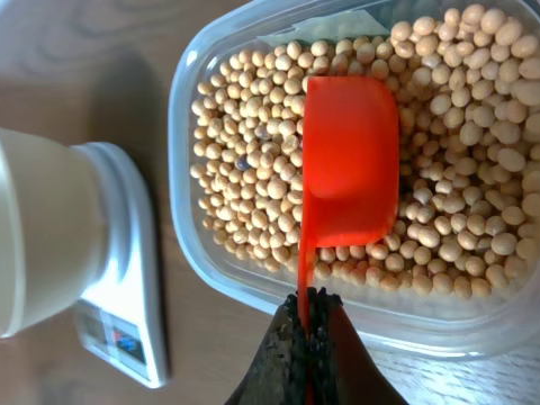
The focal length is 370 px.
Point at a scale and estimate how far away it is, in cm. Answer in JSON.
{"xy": [118, 322], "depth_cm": 33.6}
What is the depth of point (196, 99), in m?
0.168
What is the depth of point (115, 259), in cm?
30.0
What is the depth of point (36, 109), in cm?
48.8
